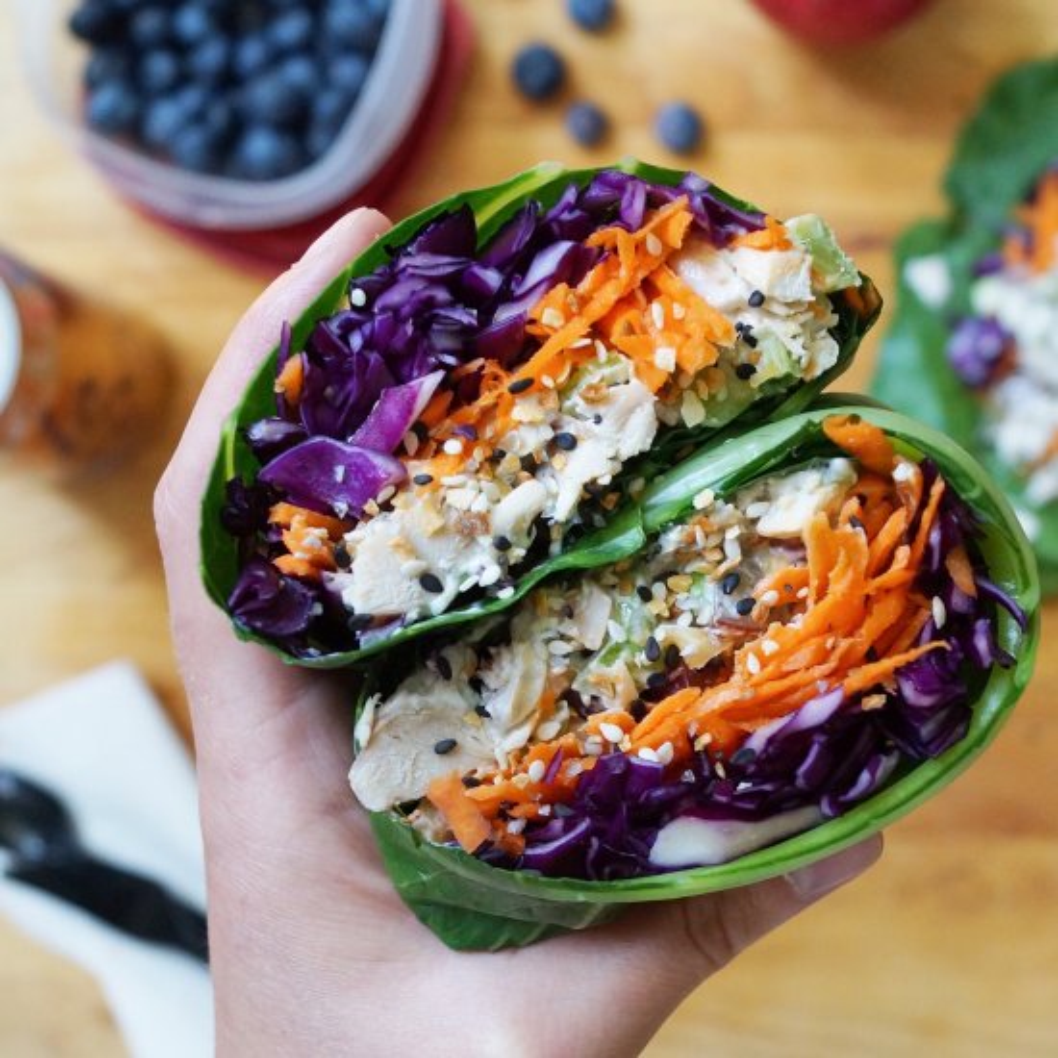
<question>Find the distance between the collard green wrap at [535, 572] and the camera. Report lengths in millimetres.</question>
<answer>Around 261 mm.</answer>
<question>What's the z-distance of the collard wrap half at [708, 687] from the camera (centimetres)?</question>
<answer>I'd estimate 26.4 cm.</answer>
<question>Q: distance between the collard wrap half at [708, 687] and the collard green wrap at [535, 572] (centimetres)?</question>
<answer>Approximately 2.8 cm.</answer>
